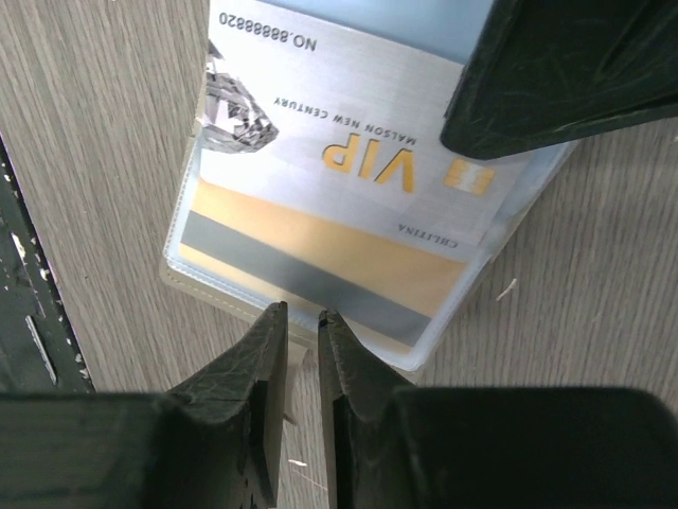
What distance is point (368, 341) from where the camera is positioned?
163mm

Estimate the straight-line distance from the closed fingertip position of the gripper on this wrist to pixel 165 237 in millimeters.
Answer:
60

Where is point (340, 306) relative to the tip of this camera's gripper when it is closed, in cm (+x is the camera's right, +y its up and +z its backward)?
(1.3, 0.2, -1.0)

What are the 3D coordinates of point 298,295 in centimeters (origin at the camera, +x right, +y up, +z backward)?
(-1.4, -1.4, -16.0)

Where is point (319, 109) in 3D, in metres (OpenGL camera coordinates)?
(-0.005, 0.039, -0.125)

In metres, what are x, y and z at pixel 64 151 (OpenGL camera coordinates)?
(-0.097, 0.036, -0.155)

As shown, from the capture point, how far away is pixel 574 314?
154mm

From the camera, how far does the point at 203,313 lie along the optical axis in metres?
0.178

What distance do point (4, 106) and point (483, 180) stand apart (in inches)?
6.29

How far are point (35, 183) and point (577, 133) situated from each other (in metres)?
0.175

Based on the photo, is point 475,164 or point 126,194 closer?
point 475,164

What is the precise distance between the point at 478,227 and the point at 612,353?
70 mm

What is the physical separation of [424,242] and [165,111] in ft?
0.299

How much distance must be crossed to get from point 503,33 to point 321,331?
0.272 ft

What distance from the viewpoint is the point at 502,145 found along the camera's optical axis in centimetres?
10.7

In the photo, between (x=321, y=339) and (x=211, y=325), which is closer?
(x=321, y=339)

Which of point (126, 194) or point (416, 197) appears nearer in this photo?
point (416, 197)

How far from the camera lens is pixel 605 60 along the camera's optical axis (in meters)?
0.083

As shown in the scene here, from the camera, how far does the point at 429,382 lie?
0.175 meters

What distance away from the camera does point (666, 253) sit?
0.141 m

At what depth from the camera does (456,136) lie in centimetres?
11.0

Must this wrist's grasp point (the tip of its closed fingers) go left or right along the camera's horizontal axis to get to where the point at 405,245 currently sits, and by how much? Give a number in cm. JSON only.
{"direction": "right", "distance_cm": 3.2}

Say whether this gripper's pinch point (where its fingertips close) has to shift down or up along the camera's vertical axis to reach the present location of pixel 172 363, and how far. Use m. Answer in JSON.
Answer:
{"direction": "down", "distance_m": 0.027}

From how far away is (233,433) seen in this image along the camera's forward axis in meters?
0.050
